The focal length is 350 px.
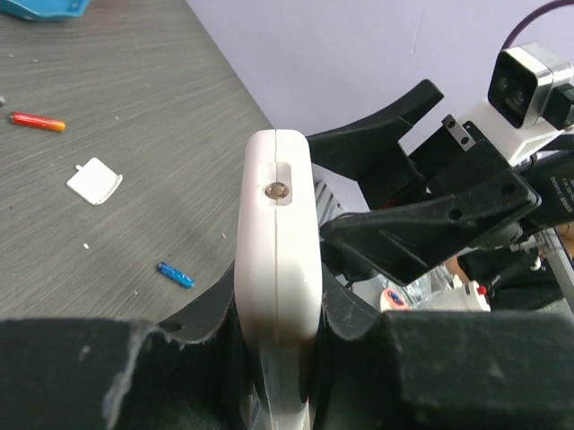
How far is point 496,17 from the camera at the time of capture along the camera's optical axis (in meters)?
0.61

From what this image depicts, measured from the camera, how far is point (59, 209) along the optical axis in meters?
0.31

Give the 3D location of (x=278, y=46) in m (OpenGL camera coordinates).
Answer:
(-0.019, 0.348, -0.713)

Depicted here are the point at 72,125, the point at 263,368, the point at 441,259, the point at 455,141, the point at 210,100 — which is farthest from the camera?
the point at 210,100

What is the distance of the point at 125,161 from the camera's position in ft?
1.29

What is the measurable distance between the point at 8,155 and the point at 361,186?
30.3 centimetres

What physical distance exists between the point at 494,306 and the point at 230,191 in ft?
4.32

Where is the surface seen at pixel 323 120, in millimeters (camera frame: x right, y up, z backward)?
(77, 209, -763)

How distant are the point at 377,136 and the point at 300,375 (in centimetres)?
23.2

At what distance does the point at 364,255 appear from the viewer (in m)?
0.23

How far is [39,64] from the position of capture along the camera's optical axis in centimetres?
35.7

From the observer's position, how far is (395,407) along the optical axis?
3.0cm

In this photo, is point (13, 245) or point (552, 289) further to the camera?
point (552, 289)

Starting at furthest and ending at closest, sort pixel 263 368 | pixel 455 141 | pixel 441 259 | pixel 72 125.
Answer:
pixel 72 125 → pixel 455 141 → pixel 441 259 → pixel 263 368

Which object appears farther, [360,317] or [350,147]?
[350,147]

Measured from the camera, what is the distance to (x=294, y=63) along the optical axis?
28.38 inches

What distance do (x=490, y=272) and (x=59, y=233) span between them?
56.36 inches

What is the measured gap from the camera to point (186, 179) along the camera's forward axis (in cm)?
46.1

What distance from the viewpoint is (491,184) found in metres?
0.21

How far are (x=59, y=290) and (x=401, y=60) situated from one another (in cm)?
67.0

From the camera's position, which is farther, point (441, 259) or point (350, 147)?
point (350, 147)

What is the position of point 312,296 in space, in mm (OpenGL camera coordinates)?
(4, -15, -64)
